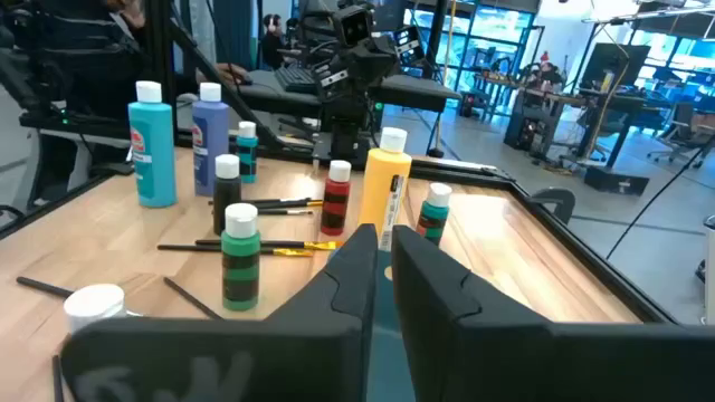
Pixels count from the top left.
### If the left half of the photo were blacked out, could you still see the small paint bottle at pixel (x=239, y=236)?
no

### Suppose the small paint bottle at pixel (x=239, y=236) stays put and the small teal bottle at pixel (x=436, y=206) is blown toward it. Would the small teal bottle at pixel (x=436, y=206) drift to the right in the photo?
no

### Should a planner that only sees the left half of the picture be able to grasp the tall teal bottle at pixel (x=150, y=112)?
yes

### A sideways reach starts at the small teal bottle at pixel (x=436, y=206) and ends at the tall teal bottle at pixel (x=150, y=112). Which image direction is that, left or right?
left

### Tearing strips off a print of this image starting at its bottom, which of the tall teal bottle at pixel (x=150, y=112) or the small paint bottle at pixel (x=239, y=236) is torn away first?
the small paint bottle

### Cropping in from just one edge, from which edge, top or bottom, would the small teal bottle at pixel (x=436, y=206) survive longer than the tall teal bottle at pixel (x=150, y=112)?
top

